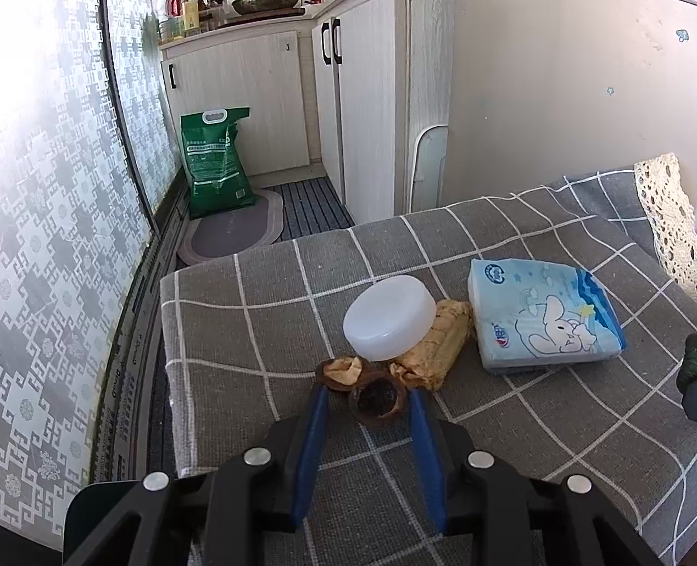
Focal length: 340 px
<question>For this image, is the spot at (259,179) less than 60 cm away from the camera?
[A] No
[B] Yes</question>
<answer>A</answer>
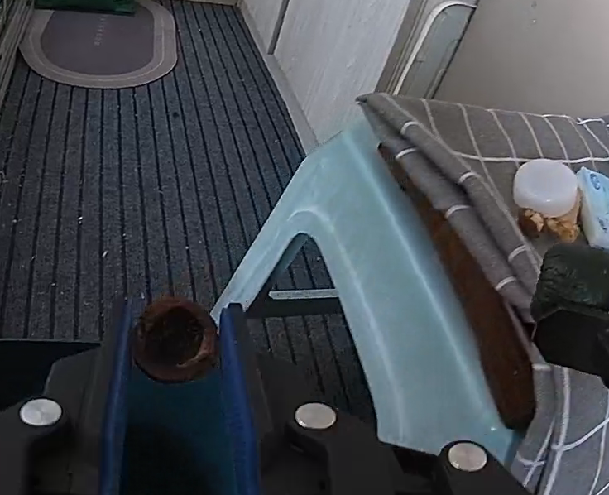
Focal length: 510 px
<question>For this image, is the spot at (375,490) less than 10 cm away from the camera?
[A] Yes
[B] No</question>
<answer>A</answer>
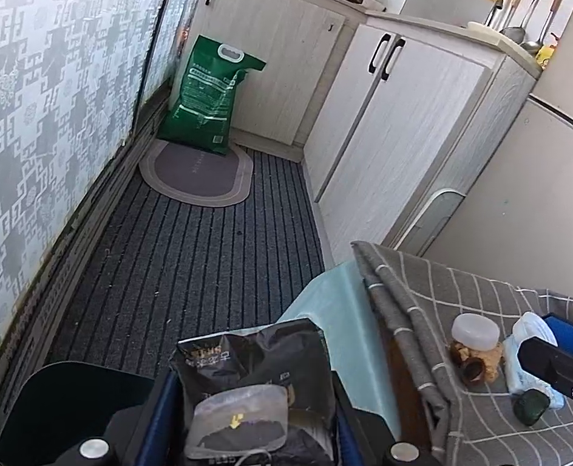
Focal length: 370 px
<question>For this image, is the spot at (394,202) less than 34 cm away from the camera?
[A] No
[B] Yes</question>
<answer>A</answer>
